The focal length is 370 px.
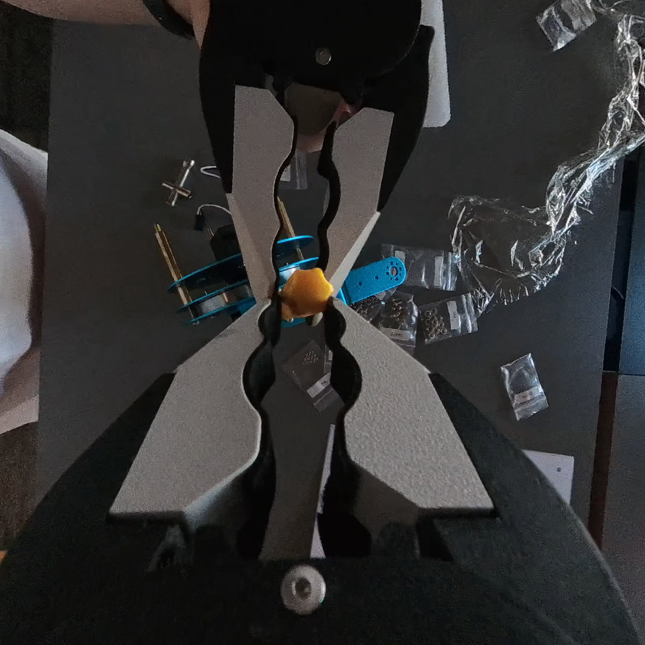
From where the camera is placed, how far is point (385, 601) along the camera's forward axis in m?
0.048

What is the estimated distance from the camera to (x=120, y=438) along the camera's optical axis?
0.075 m

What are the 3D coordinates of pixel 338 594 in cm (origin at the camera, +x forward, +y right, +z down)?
(4.9, 0.2, 3.7)

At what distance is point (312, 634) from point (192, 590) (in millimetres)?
17

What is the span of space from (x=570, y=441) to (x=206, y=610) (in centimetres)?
48.6

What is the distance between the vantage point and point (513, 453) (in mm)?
75

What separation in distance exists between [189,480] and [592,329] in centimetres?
48.3

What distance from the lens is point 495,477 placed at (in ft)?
0.228

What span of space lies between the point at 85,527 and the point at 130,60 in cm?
40.2

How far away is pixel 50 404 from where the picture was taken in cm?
32.1

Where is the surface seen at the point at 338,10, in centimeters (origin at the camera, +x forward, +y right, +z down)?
(14.2, 0.5, -11.7)

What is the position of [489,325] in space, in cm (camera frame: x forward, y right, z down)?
(40.0, 17.7, 0.4)

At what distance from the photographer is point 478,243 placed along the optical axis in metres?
0.393

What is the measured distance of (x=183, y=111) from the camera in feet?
1.108

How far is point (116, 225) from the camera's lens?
0.329 m

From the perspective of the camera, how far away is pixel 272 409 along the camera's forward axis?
35.9cm

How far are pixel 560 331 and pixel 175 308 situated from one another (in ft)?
1.339
